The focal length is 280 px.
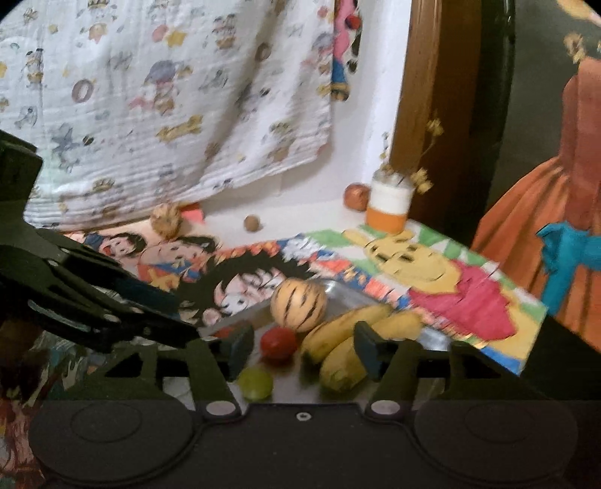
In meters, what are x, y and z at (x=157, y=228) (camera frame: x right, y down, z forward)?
(-0.216, -0.046, 0.375)

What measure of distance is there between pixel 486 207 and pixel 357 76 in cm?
44.1

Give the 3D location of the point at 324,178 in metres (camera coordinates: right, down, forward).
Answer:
(0.045, -0.173, 0.588)

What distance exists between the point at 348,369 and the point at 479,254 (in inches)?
24.77

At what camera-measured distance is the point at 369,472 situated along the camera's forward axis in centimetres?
3.7

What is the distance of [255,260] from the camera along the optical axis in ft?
1.22

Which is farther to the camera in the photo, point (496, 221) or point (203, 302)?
point (496, 221)

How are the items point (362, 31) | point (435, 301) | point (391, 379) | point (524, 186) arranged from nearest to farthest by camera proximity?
point (391, 379) → point (435, 301) → point (362, 31) → point (524, 186)

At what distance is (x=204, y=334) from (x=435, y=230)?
25.23 inches

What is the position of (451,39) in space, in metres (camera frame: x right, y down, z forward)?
(0.317, -0.470, 0.398)

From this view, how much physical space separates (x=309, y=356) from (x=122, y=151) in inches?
14.50

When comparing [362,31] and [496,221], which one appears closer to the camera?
[362,31]

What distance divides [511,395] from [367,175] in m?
0.64

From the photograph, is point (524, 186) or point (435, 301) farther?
point (524, 186)

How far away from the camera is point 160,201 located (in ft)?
1.31

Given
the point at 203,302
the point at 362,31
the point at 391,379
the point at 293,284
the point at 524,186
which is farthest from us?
the point at 524,186

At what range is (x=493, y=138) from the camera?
0.53 meters

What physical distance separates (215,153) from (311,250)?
221mm

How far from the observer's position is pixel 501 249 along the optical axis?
58.0 centimetres

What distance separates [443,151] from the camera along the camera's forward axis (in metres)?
0.55

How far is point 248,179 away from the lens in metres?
0.46

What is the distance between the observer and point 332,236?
47.1cm

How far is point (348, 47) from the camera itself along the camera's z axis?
450mm
